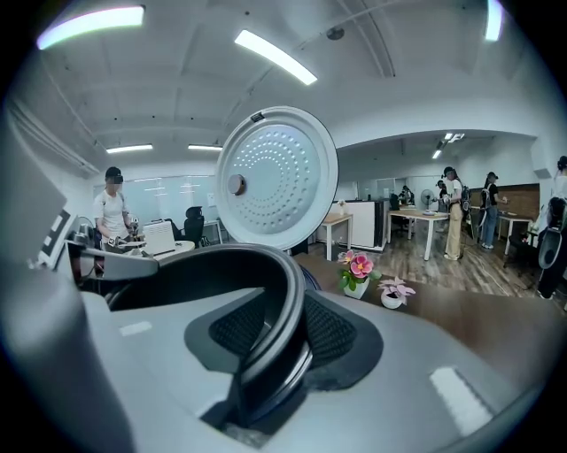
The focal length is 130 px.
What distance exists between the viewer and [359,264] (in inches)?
12.91

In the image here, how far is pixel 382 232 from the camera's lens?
2212 millimetres

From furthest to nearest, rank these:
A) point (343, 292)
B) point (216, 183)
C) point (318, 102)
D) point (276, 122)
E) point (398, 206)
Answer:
1. point (398, 206)
2. point (318, 102)
3. point (343, 292)
4. point (216, 183)
5. point (276, 122)

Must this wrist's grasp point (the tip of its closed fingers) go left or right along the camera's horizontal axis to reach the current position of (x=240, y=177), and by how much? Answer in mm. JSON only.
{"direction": "left", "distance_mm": 85}

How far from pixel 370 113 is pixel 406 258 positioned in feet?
8.815

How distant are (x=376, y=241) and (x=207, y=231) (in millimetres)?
4681

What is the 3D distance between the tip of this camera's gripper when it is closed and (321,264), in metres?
0.554

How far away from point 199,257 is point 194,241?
1.943m

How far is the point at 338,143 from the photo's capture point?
241.2 centimetres

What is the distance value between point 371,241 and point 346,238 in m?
0.498

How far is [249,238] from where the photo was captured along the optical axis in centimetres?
25.5

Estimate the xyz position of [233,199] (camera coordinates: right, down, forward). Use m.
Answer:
(-0.114, -0.056, 0.278)

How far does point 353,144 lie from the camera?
2229mm

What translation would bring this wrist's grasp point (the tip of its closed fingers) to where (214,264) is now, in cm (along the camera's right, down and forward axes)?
(-8.9, 0.1, 5.8)

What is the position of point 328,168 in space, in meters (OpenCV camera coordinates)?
(0.059, -0.079, 0.174)

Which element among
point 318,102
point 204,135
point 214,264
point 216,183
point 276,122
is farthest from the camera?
point 204,135

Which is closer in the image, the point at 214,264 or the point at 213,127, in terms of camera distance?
the point at 214,264

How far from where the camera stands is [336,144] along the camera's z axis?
245.6cm

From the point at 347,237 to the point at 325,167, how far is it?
2734 mm

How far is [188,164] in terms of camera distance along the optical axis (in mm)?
3744

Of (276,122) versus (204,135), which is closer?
(276,122)

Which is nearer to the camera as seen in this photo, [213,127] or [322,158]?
[322,158]

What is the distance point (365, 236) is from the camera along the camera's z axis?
93.43 inches

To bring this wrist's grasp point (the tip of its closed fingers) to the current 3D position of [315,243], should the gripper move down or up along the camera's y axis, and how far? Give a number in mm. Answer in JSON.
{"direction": "down", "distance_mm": 392}

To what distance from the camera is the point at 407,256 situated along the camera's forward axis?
1.862 m

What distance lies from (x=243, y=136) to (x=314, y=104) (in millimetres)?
3475

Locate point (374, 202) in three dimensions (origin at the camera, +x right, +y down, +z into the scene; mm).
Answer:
(1601, -419, 2154)
